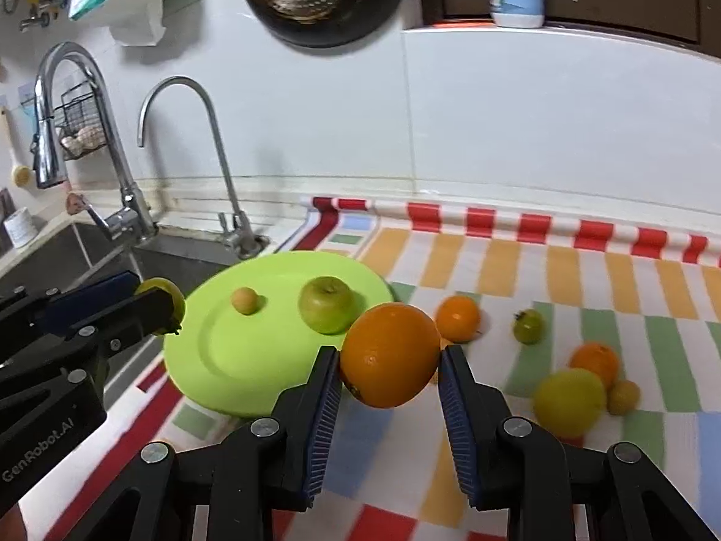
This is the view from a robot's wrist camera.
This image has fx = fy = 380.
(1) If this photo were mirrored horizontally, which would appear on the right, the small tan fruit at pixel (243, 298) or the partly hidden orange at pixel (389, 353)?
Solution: the small tan fruit
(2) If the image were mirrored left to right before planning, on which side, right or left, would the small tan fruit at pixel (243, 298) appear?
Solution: right
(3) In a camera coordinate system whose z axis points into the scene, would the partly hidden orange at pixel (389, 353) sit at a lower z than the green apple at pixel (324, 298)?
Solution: yes
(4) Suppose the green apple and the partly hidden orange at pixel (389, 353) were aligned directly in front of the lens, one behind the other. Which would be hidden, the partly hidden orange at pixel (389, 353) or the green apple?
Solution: the green apple
